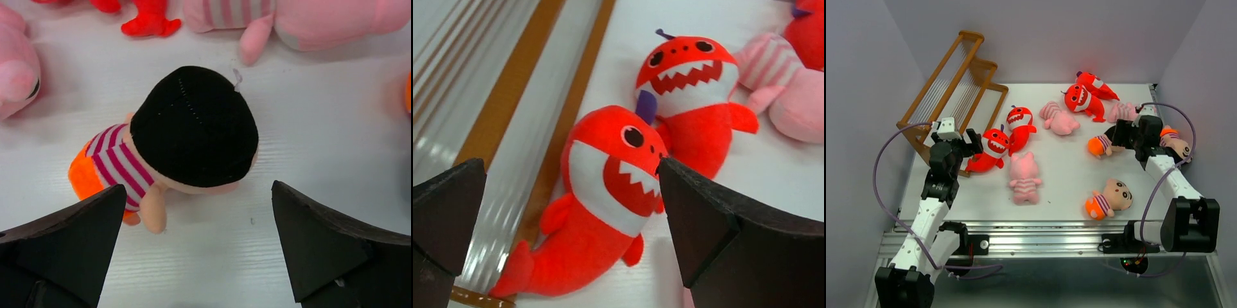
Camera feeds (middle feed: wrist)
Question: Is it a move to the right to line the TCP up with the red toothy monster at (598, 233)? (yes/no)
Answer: Yes.

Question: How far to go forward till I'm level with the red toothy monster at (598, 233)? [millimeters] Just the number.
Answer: 24

